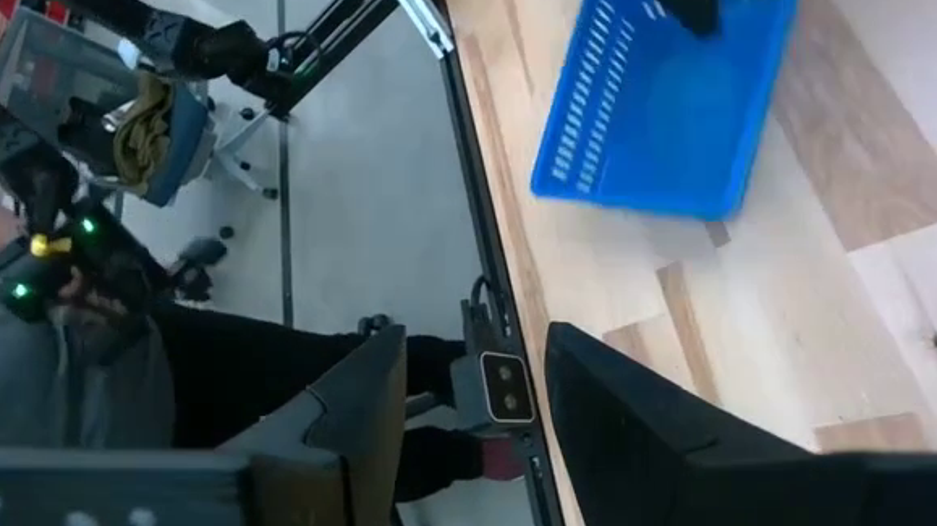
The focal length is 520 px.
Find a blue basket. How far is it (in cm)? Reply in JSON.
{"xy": [659, 107], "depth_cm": 33.6}
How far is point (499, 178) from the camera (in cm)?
42.1
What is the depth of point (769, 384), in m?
0.259
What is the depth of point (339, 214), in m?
2.318
